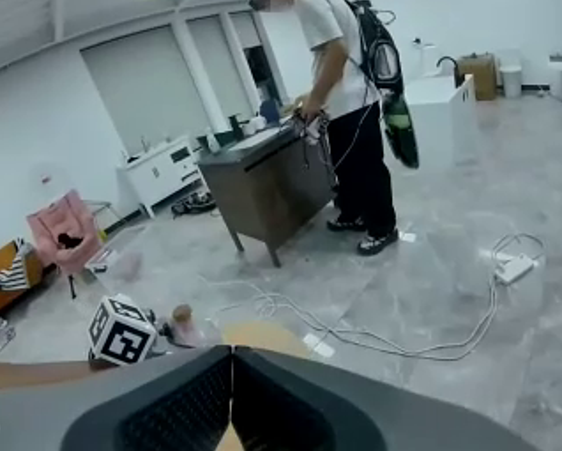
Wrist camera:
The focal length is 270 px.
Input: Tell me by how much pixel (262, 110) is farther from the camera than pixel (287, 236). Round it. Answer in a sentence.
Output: Along the optical axis, pixel (262, 110) lies beyond pixel (287, 236) by 191 cm.
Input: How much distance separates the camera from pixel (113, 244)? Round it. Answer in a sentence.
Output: Pixel (113, 244) is at a depth of 221 cm.
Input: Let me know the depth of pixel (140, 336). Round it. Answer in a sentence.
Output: The estimated depth of pixel (140, 336) from the camera is 30 cm.
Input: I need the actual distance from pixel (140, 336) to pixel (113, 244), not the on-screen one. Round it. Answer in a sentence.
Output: Between pixel (140, 336) and pixel (113, 244), the distance is 236 cm.
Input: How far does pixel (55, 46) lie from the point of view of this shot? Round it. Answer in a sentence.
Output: Along the camera's viewing axis, pixel (55, 46) is 240 cm out.
